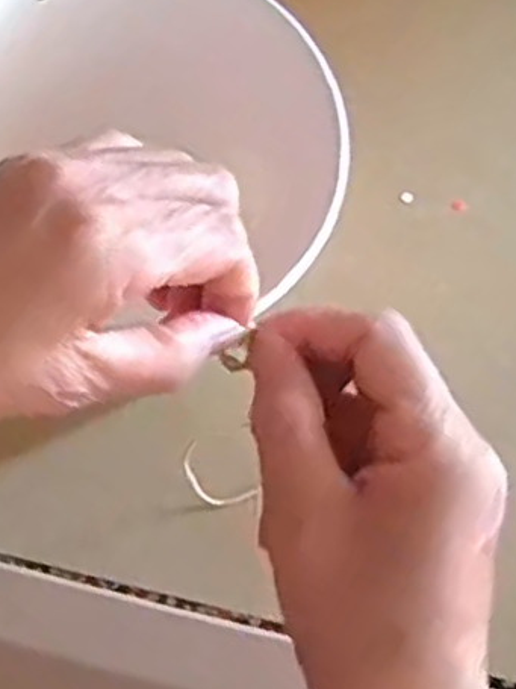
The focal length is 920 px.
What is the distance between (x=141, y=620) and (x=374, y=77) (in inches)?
11.73

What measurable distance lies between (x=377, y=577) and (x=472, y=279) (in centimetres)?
25.6

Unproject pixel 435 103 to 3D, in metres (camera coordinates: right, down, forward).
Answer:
(0.096, -0.131, 0.503)

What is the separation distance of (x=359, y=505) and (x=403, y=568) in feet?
0.062

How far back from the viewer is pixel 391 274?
0.479 m

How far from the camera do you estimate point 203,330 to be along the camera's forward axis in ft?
0.915

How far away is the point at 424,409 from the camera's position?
0.877 ft

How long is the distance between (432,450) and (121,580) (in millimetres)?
205

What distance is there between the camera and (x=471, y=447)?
26.6 centimetres

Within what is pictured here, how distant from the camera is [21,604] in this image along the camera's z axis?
40.8cm

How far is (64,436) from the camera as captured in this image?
42.8 centimetres

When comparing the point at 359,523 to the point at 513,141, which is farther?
the point at 513,141

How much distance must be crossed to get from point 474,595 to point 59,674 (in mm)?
207

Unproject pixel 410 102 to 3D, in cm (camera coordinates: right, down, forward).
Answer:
(8.3, -13.2, 50.0)

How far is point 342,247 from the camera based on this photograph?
475 millimetres

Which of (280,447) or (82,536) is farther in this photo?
(82,536)

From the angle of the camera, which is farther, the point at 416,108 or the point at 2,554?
the point at 416,108

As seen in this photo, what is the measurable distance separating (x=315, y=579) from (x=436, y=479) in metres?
0.042

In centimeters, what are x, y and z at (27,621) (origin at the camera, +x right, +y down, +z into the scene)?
(-9.9, 11.6, 40.7)

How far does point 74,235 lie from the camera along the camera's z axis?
22.8 centimetres

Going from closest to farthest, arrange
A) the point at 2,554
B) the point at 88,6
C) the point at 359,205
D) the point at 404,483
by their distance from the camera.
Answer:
the point at 404,483
the point at 88,6
the point at 2,554
the point at 359,205

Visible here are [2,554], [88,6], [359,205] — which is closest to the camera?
[88,6]

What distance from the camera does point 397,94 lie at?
50.0cm
